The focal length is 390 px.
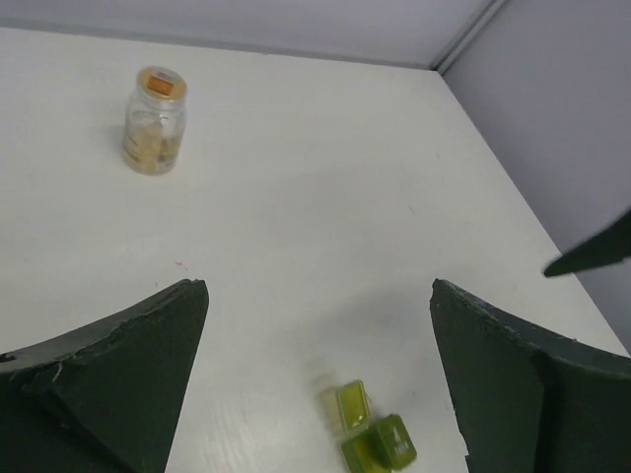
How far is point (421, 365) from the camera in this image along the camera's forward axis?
414mm

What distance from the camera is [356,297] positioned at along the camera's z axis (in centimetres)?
41.9

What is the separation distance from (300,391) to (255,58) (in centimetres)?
44.3

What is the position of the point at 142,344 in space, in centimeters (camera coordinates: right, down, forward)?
(-4.4, 2.7, 9.8)

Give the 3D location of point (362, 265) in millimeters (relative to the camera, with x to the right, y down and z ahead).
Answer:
(53, 29, 443)

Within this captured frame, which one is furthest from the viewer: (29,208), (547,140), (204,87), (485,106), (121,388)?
(485,106)

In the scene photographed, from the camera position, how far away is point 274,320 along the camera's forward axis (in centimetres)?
36.3

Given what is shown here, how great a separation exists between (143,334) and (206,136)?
1.217ft

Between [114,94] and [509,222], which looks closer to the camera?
[114,94]

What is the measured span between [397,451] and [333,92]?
18.90 inches

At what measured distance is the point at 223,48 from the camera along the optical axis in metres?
0.56

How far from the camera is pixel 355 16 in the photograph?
1.979 ft

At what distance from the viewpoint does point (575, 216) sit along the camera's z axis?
2.166ft

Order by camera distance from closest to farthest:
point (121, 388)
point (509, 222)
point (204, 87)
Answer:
point (121, 388)
point (204, 87)
point (509, 222)

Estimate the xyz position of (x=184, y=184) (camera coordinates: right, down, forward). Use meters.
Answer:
(-0.132, -0.056, 0.390)

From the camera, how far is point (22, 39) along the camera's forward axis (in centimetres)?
38.8

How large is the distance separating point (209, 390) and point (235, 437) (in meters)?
0.04

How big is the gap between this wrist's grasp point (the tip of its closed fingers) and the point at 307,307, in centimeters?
24.1

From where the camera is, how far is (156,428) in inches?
4.19

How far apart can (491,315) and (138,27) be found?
54.1cm

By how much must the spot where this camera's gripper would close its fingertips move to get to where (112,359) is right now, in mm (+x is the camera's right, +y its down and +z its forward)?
(-45, 8, -65)

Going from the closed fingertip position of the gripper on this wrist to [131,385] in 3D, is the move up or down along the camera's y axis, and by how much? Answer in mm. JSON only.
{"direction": "down", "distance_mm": 17}

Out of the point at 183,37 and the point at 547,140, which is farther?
the point at 547,140

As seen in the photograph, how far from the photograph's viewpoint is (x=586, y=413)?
61 mm

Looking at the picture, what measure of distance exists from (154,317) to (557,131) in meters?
0.75

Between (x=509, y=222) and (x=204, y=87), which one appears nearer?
(x=204, y=87)

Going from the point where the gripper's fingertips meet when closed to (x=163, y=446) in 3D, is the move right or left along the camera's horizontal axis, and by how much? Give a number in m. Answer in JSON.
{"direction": "left", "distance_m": 0.045}
